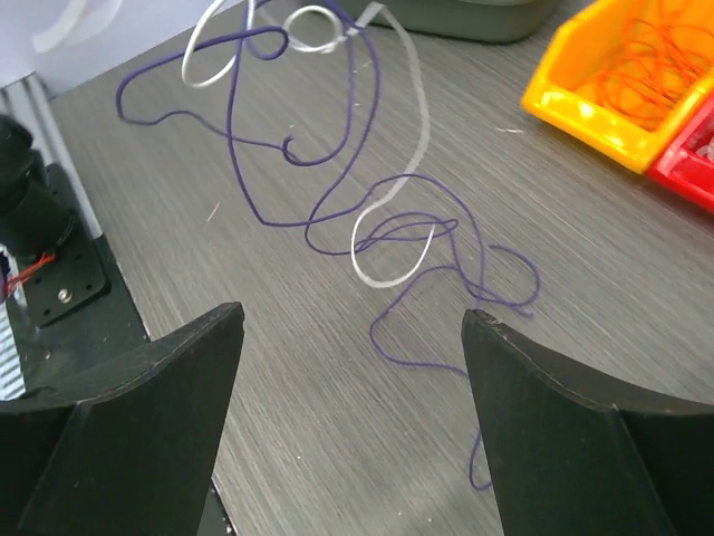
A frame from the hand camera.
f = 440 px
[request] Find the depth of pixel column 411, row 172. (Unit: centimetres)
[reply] About 40.5 centimetres
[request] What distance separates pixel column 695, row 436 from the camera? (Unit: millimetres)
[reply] About 47 millimetres
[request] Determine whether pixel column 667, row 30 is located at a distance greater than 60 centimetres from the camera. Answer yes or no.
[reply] No
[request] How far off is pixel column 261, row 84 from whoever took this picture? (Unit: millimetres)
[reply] About 504 millimetres
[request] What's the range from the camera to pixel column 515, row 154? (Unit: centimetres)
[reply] About 39.7 centimetres
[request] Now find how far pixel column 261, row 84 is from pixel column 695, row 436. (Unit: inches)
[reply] About 21.0 inches
